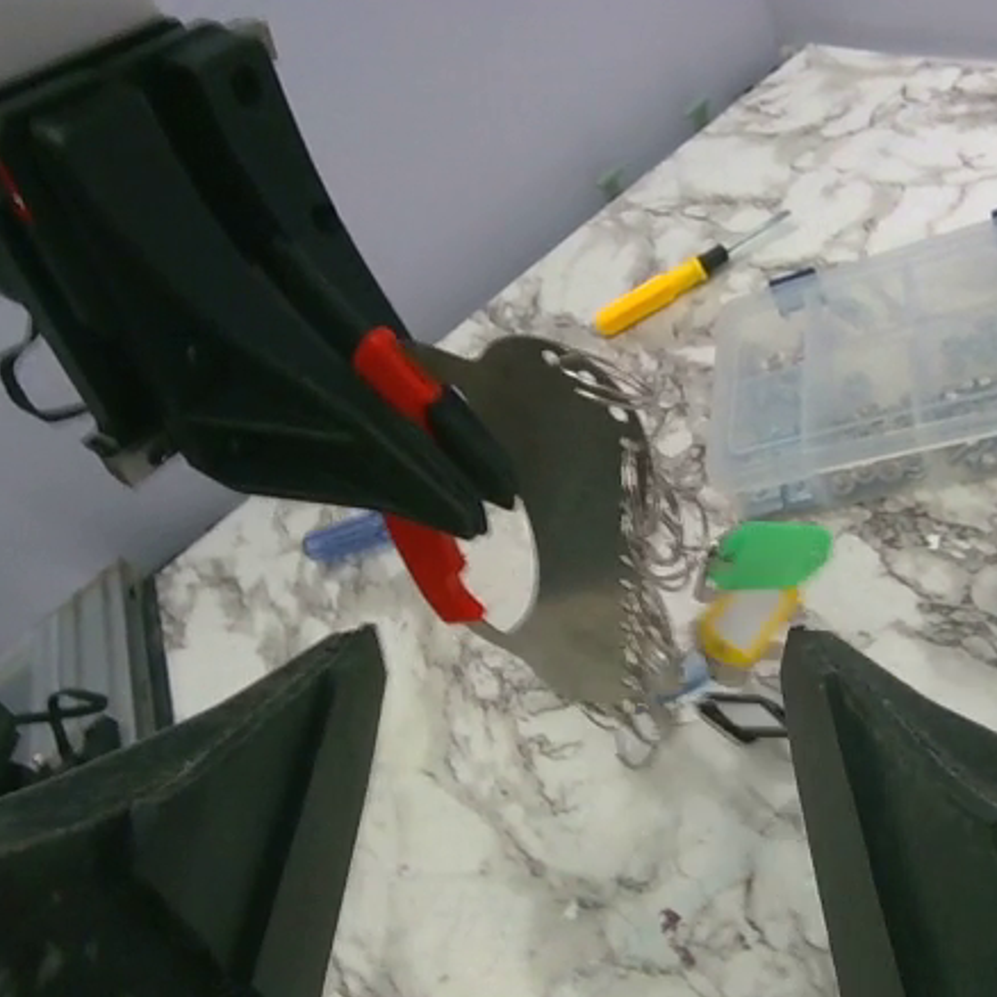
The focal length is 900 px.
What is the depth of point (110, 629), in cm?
70.1
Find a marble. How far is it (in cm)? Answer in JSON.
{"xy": [581, 895], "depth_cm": 37.3}
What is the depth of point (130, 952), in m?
0.074
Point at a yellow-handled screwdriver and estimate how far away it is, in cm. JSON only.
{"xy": [668, 285], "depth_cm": 60.1}
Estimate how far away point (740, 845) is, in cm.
35.4
